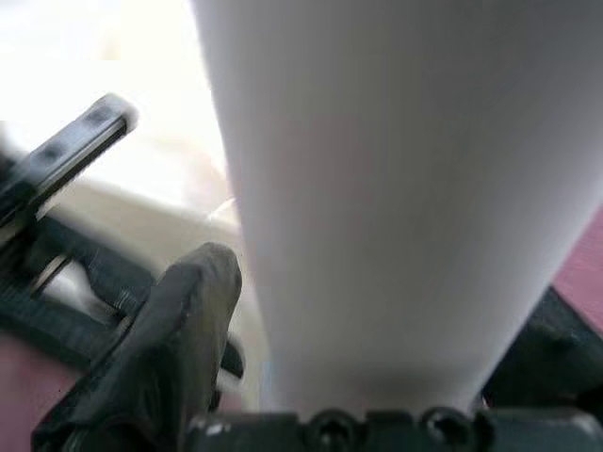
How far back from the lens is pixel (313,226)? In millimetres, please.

68 millimetres

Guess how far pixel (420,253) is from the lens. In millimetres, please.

64 millimetres

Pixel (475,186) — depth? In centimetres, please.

5.6 centimetres

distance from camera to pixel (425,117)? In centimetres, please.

5.1 centimetres

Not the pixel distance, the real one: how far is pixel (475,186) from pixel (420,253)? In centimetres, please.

1.4 centimetres

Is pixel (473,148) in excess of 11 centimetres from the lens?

No

